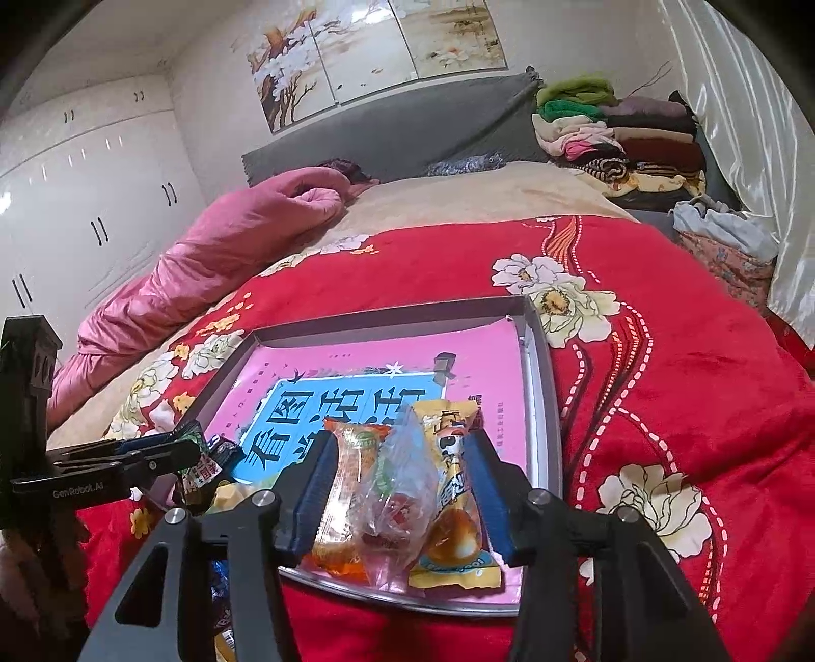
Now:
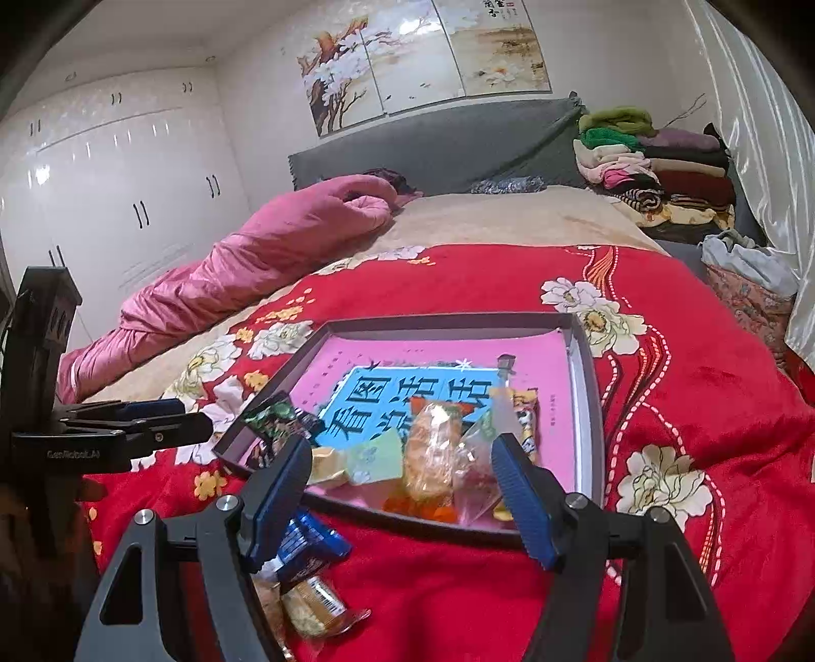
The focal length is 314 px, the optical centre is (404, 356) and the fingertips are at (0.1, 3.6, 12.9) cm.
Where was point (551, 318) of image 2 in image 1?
[500, 303]
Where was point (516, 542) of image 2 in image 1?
[438, 614]
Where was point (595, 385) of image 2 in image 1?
[552, 388]
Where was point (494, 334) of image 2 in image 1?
[432, 329]
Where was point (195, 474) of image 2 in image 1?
[130, 511]
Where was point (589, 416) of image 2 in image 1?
[546, 431]
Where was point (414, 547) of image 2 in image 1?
[324, 608]
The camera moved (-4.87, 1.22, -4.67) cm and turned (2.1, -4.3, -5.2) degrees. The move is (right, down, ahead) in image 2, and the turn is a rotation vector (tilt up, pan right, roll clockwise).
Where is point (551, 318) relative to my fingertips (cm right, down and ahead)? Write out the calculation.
In image 1: (500, 303)
Lens distortion: too large to triangulate
Depth by eye ≈ 29.3 cm
Right of the camera ≈ 15.0 cm
Down from the camera ≈ -3.9 cm
From the fingertips = (right, down, depth) - fingertips = (15.0, -3.9, 29.3) - (0.1, 3.6, 12.9) = (14.9, -7.5, 16.4) cm
Is that point where the fingertips would close? no
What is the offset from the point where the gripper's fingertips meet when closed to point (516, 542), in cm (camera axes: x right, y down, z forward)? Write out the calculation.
In image 1: (438, 614)
Lens distortion: too large to triangulate
Depth by eye ≈ 13.6 cm
Right of the camera ≈ 5.9 cm
Down from the camera ≈ 9.8 cm
From the fingertips = (right, down, depth) - fingertips = (5.9, 9.8, 13.6) - (0.1, 3.6, 12.9) = (5.8, 6.2, 0.7) cm
Is that point where the fingertips would close? no
